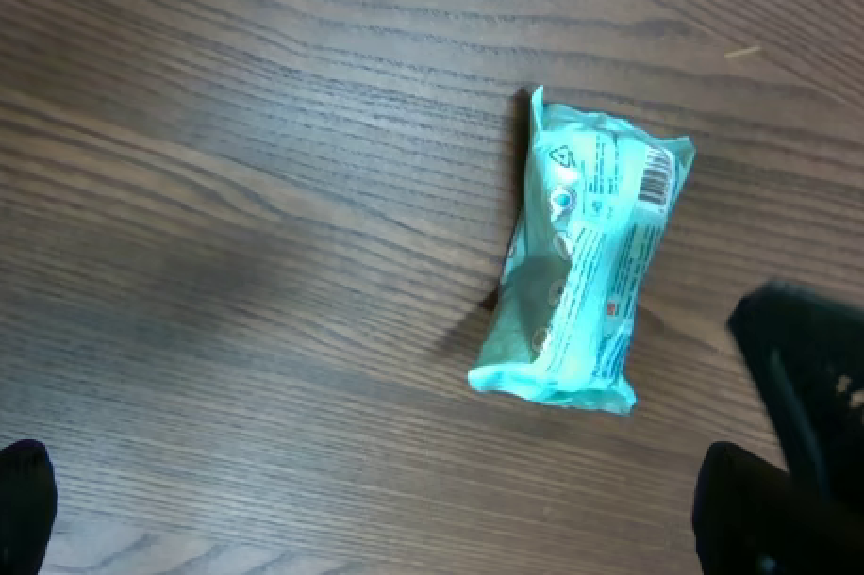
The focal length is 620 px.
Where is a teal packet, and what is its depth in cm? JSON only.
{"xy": [608, 172], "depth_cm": 24.0}
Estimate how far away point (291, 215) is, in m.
0.244
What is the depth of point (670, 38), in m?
0.266
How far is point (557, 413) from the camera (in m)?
0.295
